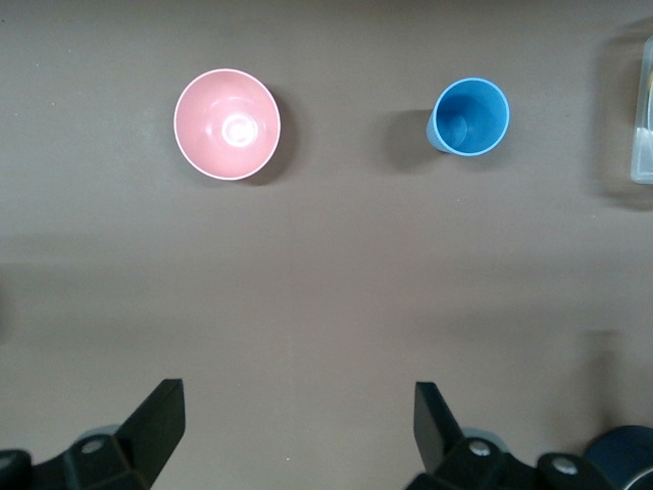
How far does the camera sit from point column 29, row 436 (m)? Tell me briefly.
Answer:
The range from the camera to point column 29, row 436 is 0.636m.
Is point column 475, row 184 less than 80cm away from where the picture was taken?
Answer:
yes
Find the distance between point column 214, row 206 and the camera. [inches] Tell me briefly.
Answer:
Looking through the camera, point column 214, row 206 is about 22.2in away.
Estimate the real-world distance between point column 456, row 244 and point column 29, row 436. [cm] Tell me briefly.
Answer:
The distance separating point column 456, row 244 and point column 29, row 436 is roughly 74.0cm.
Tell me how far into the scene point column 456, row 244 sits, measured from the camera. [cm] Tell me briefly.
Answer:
Point column 456, row 244 has a depth from the camera of 55.6cm.
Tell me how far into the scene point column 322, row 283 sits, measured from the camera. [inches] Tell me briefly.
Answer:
Relative to the camera, point column 322, row 283 sits at a depth of 22.6in.
